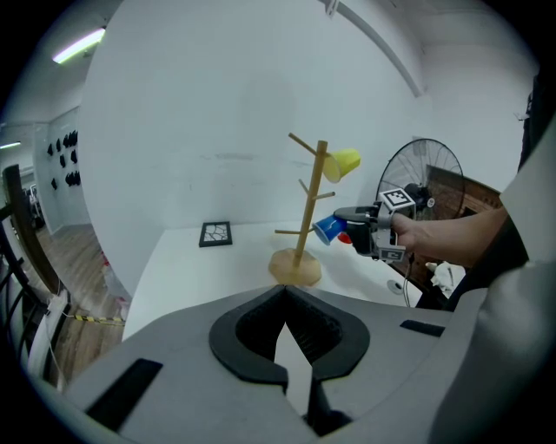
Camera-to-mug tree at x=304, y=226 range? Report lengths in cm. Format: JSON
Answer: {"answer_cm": 32.3}
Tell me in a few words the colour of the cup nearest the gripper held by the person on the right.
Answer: Blue
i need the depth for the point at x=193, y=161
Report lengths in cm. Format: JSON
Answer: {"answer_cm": 39.9}
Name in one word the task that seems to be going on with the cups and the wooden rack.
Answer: Hanging
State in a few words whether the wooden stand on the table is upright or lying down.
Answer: Standing upright
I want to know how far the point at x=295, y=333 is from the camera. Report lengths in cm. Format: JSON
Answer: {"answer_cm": 8.8}
